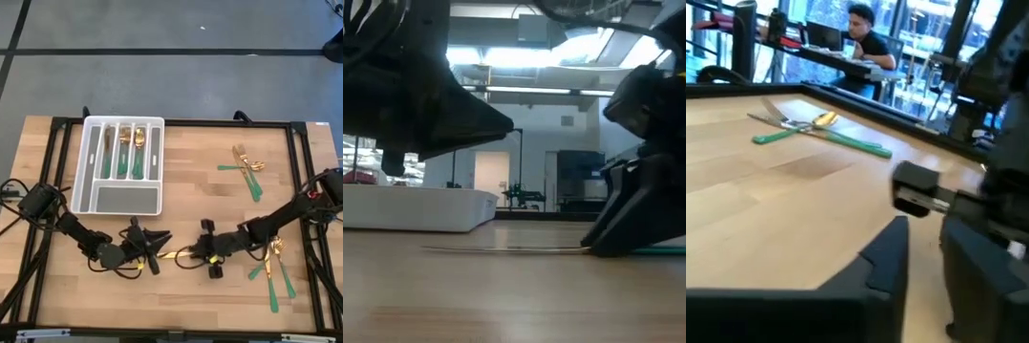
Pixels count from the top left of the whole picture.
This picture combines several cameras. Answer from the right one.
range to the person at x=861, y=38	2.55 metres
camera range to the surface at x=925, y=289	0.22 metres
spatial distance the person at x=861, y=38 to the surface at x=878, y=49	0.16 metres
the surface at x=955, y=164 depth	0.49 metres
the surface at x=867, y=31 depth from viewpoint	2.51 metres
